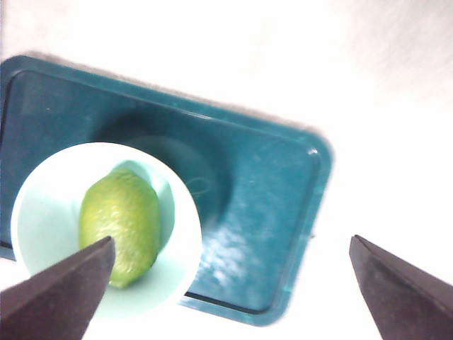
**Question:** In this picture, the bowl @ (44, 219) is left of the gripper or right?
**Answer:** Left

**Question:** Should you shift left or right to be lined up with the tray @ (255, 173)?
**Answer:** Right

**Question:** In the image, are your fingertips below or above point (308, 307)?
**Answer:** Above

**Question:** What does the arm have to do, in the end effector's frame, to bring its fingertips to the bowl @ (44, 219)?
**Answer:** 12.5 cm left, 3.6 cm down and 8.2 cm forward

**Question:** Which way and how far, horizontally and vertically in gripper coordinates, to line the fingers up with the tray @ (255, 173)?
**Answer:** 1.8 cm right and 2.2 cm down

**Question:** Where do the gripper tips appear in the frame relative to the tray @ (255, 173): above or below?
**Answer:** Below

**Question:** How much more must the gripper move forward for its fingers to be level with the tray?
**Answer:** About 12.8 cm

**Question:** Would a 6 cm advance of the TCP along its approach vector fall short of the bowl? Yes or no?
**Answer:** Yes

